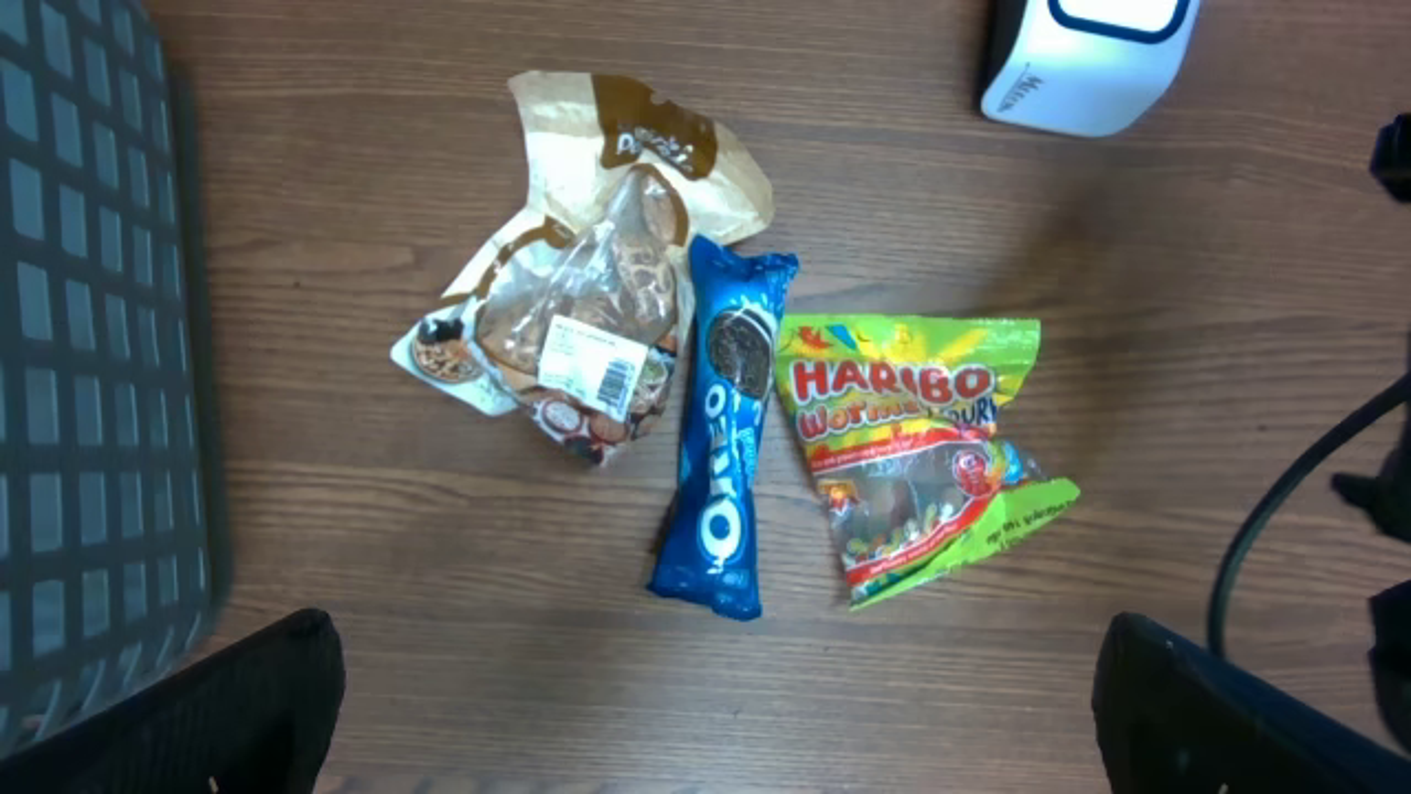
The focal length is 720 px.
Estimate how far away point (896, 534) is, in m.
0.377
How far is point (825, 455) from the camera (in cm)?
39.0
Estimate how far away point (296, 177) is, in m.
0.399
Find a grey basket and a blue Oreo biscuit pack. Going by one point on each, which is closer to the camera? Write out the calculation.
Grey basket: pixel (115, 576), depth ≈ 27.3 cm
Blue Oreo biscuit pack: pixel (702, 574), depth ≈ 35.8 cm
Compare the depths: 27.3 < 35.8
Closer to the camera: grey basket
